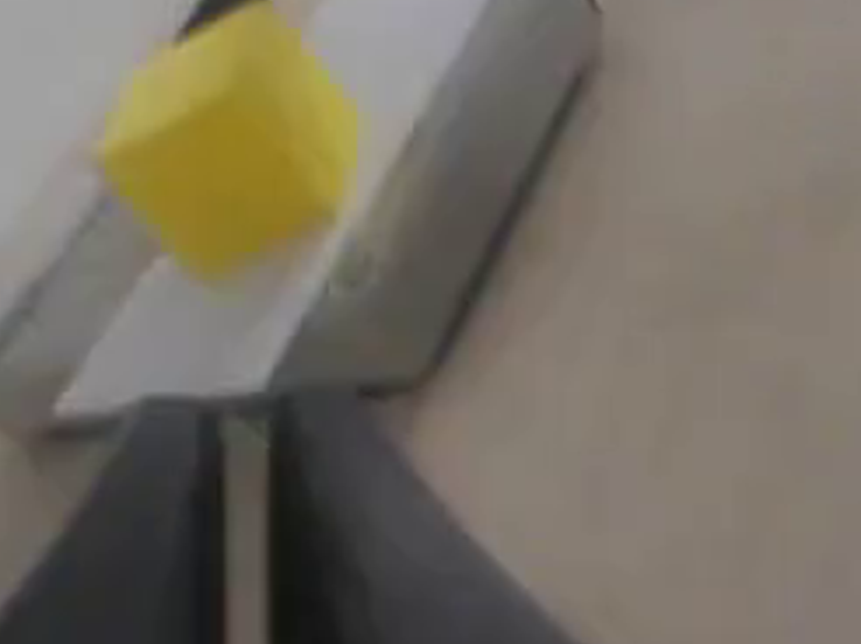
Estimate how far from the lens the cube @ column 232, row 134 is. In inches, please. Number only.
21.5
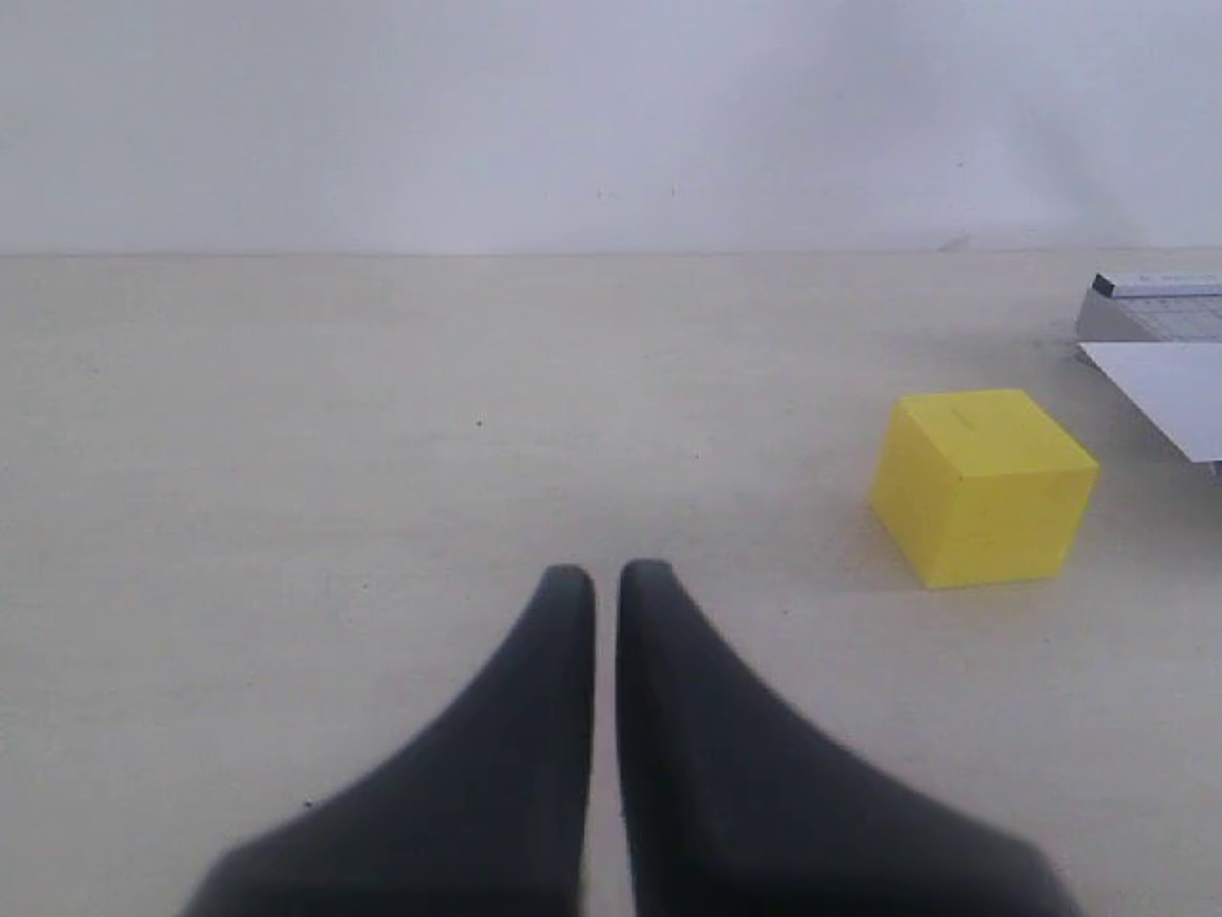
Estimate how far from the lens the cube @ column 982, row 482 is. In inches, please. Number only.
14.3
